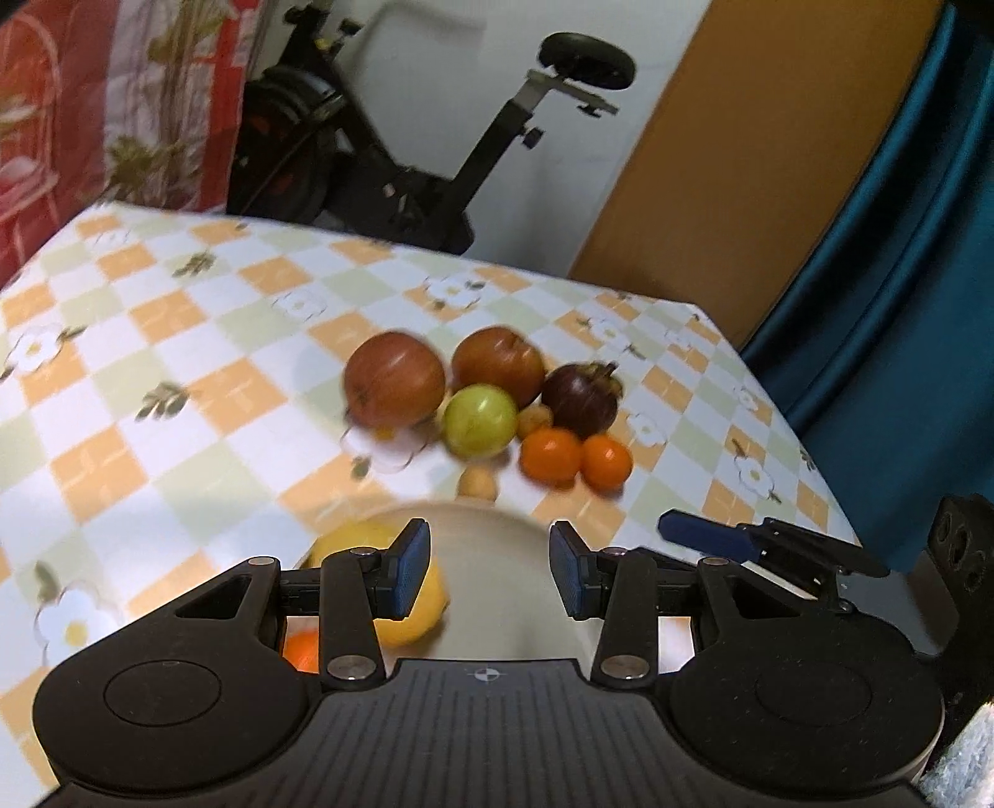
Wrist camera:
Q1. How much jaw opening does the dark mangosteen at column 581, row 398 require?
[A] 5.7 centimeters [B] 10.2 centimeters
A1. [A] 5.7 centimeters

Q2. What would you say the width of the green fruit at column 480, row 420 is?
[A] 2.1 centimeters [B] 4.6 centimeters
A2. [B] 4.6 centimeters

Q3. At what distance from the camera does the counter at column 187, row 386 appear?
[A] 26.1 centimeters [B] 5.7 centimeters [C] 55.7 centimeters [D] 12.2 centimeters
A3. [A] 26.1 centimeters

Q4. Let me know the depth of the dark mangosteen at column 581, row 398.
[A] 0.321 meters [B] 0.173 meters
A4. [A] 0.321 meters

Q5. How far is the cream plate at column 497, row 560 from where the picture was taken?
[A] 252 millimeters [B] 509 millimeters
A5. [A] 252 millimeters

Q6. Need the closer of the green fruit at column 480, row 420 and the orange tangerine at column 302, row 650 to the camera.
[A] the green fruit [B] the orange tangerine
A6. [B] the orange tangerine

